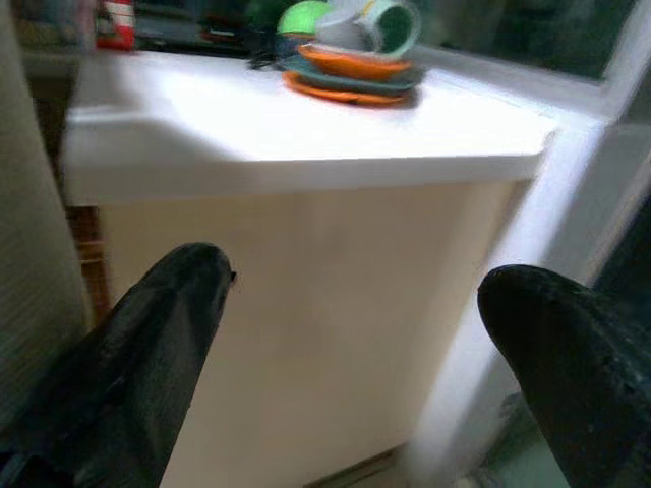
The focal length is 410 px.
- farther-by point (571, 144) vs point (99, 217): 16 cm
- far object point (610, 363) vs point (405, 420): point (405, 420)
- depth at point (638, 336): 6 cm
- point (589, 466) distance from lens: 7 cm
- point (425, 473) depth estimate: 84 cm
- point (589, 466)–point (405, 420) distance: 83 cm
